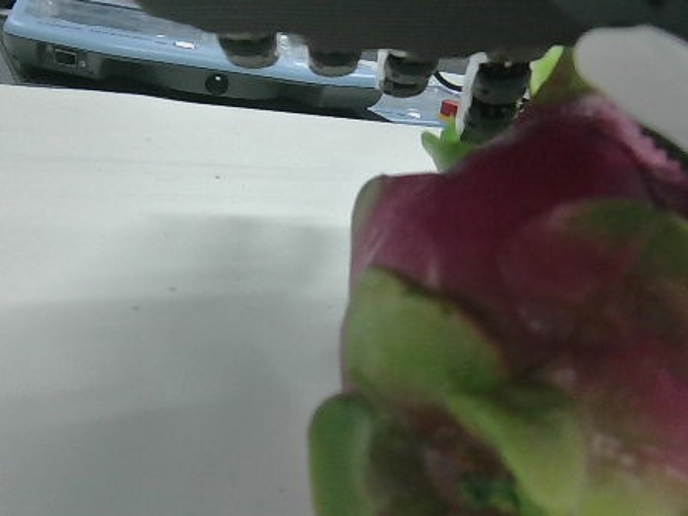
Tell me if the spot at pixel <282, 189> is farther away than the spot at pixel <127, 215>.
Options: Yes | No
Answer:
Yes
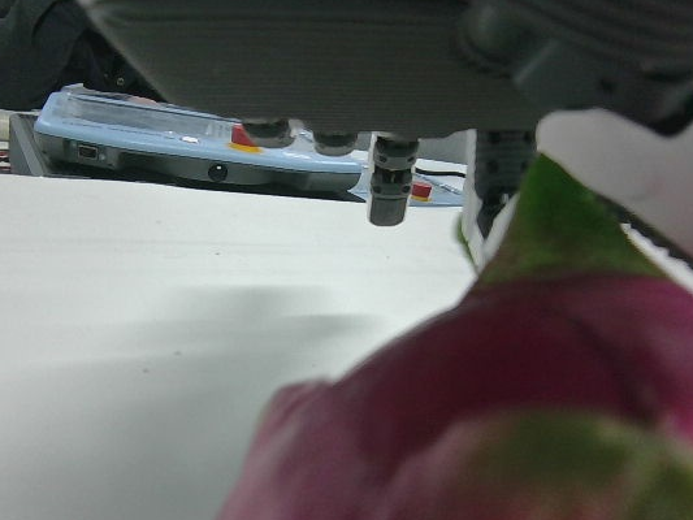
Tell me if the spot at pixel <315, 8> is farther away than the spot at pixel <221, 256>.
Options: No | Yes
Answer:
No
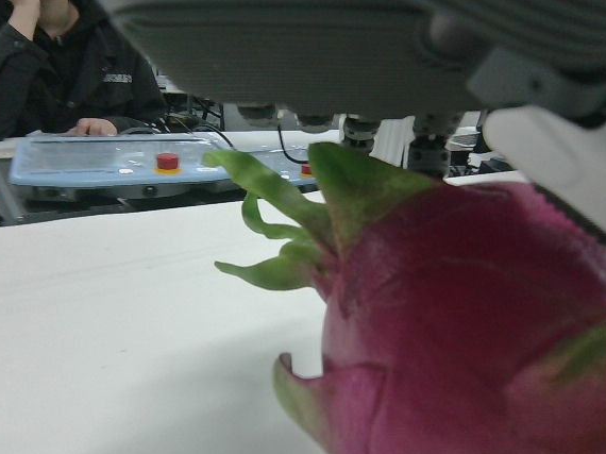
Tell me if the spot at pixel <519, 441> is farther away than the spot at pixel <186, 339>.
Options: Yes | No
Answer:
No
